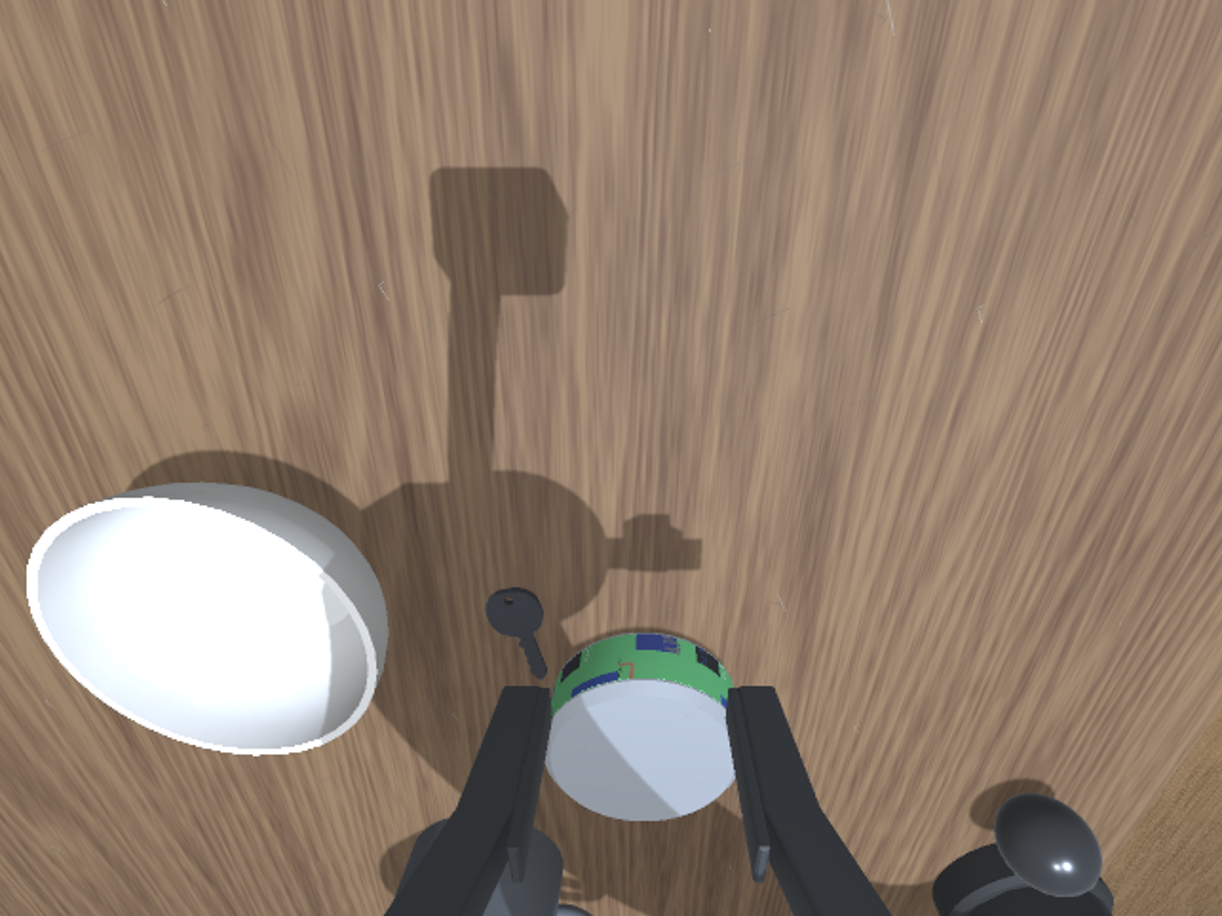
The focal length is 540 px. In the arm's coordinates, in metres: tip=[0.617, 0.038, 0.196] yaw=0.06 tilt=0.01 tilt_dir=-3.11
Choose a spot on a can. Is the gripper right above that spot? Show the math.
Can: at (641, 728)
Spot straight below the gripper: (643, 503)
Offset right in the image ~ -0.001 m
Offset up in the image ~ -0.082 m
Image right, in the arm's axes = (cos(yaw), sin(yaw)) = (cos(0.06), sin(0.06)) = (0.998, 0.060)
Image up, in the arm's axes = (-sin(yaw), cos(yaw)) = (-0.060, 0.998)
Move = offset right * image right + offset up * image up = -0.001 * (0.998, 0.060) + (-0.082) * (-0.060, 0.998) = (0.004, -0.082) m
Target = tip + move = (0.617, 0.038) + (0.004, -0.082) = (0.621, -0.044) m
Length of the move = sqrt(0.004**2 + (-0.082)**2) = 0.082 m
Lined up (within 0.02 m)? 0.082 >= 0.02, so no
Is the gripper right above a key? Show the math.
Key: at (519, 622)
Spot straight below the gripper: (643, 503)
Offset right in the image ~ -0.053 m
Offset up in the image ~ -0.056 m
Image right, in the arm's axes = (cos(yaw), sin(yaw)) = (cos(0.06), sin(0.06)) = (0.998, 0.060)
Image up, in the arm's axes = (-sin(yaw), cos(yaw)) = (-0.060, 0.998)
Move = offset right * image right + offset up * image up = -0.053 * (0.998, 0.060) + (-0.056) * (-0.060, 0.998) = (-0.050, -0.059) m
Target = tip + move = (0.617, 0.038) + (-0.050, -0.059) = (0.567, -0.021) m
Length of the move = sqrt((-0.050)**2 + (-0.059)**2) = 0.077 m
Lined up (within 0.02 m)? 0.077 >= 0.02, so no
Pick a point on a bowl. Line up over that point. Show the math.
Bowl: at (213, 614)
Spot straight below the gripper: (643, 503)
Offset right in the image ~ -0.177 m
Offset up in the image ~ -0.047 m
Image right, in the arm's axes = (cos(yaw), sin(yaw)) = (cos(0.06), sin(0.06)) = (0.998, 0.060)
Image up, in the arm's axes = (-sin(yaw), cos(yaw)) = (-0.060, 0.998)
Move = offset right * image right + offset up * image up = -0.177 * (0.998, 0.060) + (-0.047) * (-0.060, 0.998) = (-0.174, -0.058) m
Target = tip + move = (0.617, 0.038) + (-0.174, -0.058) = (0.443, -0.020) m
Length of the move = sqrt((-0.174)**2 + (-0.058)**2) = 0.183 m
Lined up before the move (within 0.02 m)? 0.183 >= 0.02, so no
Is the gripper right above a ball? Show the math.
Ball: at (1048, 844)
Spot straight below the gripper: (643, 503)
Offset right in the image ~ 0.189 m
Offset up in the image ~ -0.162 m
Image right, in the arm's axes = (cos(yaw), sin(yaw)) = (cos(0.06), sin(0.06)) = (0.998, 0.060)
Image up, in the arm's axes = (-sin(yaw), cos(yaw)) = (-0.060, 0.998)
Move = offset right * image right + offset up * image up = 0.189 * (0.998, 0.060) + (-0.162) * (-0.060, 0.998) = (0.198, -0.150) m
Target = tip + move = (0.617, 0.038) + (0.198, -0.150) = (0.815, -0.112) m
Length of the move = sqrt(0.198**2 + (-0.150)**2) = 0.248 m
Lined up (within 0.02 m)? 0.248 >= 0.02, so no
